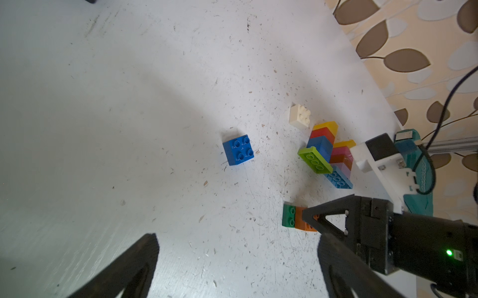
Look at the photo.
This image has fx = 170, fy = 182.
In reality, the white brick at x=300, y=115 is 1.5 inches wide.
The blue square brick at x=237, y=150 measures 1.4 inches across.
For the blue square brick at x=237, y=150 versus the lime long brick at x=314, y=160, the deeper object is the lime long brick.
In this image, the depth of the white brick at x=300, y=115 is roughly 11.5 inches.
